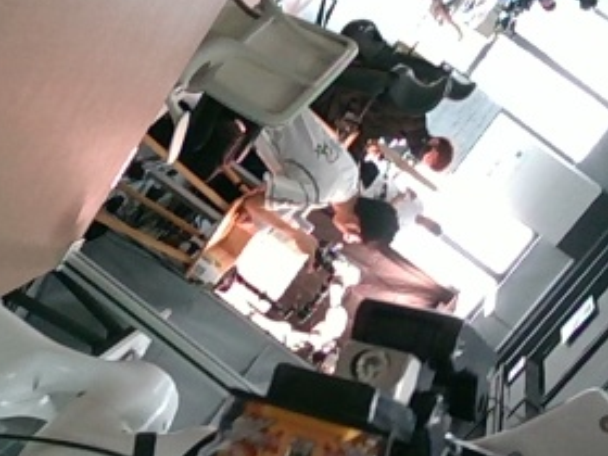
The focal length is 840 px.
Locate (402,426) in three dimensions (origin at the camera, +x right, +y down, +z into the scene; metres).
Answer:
(0.029, 0.058, 0.241)

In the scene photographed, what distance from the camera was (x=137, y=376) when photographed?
96.2 cm

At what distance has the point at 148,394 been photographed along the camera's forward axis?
94.7 cm

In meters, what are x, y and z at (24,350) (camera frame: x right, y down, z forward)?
(-0.311, 0.137, 0.922)

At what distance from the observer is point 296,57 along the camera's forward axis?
213.2cm

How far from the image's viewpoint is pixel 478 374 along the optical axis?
0.320 metres

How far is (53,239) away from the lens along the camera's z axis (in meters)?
1.517

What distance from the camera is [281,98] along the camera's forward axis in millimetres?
2144

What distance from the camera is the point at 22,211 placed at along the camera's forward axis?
1.300 meters

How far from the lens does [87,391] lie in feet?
3.055

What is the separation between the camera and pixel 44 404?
0.926 m

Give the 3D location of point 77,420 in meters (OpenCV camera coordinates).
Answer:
(-0.247, 0.209, 0.899)
